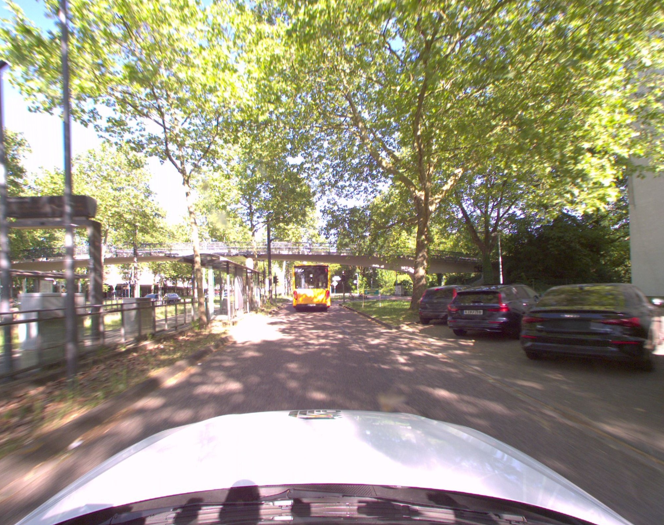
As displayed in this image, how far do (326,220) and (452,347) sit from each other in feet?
57.3

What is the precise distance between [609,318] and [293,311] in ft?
61.3

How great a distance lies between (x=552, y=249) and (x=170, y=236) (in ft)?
234

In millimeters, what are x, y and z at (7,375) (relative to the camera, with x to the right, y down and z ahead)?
(-4388, 1504, 3922)

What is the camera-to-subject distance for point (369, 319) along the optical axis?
51.1ft

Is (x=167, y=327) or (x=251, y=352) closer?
(x=251, y=352)

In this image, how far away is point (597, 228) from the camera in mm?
32247

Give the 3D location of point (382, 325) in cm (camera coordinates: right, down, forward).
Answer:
(198, 253, 1288)

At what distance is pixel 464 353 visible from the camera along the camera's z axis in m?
7.14

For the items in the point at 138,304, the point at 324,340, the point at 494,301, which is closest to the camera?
the point at 138,304

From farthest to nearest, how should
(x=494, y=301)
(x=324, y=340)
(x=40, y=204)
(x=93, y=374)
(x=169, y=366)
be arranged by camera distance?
(x=324, y=340)
(x=494, y=301)
(x=40, y=204)
(x=169, y=366)
(x=93, y=374)

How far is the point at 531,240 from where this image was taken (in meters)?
37.2

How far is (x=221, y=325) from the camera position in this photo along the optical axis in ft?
38.0

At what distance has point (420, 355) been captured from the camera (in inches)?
281

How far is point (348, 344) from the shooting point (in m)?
8.66

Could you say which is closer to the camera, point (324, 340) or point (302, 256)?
point (324, 340)

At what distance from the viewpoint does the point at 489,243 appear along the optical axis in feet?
107

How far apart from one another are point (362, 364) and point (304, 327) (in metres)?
6.64

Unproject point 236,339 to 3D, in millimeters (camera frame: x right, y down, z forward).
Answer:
(-3035, 2378, 9729)

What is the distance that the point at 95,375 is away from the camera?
480 centimetres

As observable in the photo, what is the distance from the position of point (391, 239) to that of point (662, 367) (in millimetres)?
18914

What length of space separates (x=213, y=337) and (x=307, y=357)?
3.43m

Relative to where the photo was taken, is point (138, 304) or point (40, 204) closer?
point (40, 204)
